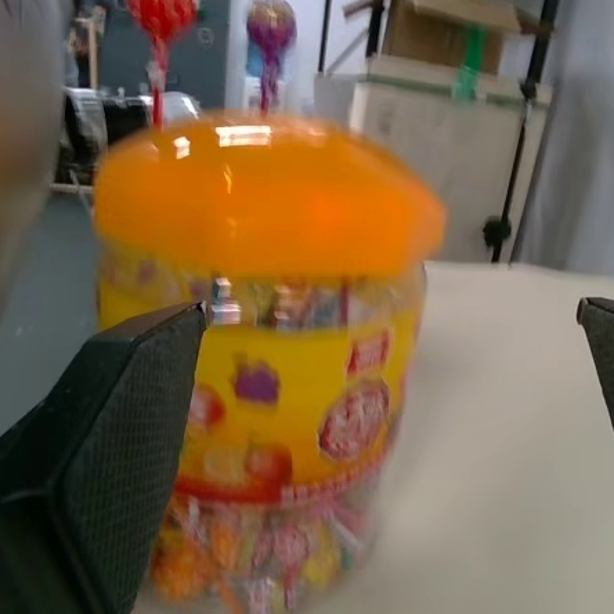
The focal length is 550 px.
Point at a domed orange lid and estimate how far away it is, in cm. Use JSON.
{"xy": [224, 192], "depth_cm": 17.5}
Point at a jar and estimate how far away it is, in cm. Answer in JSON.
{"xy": [280, 220], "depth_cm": 17.2}
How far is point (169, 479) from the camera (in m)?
0.081
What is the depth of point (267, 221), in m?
0.172
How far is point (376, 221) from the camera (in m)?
0.186
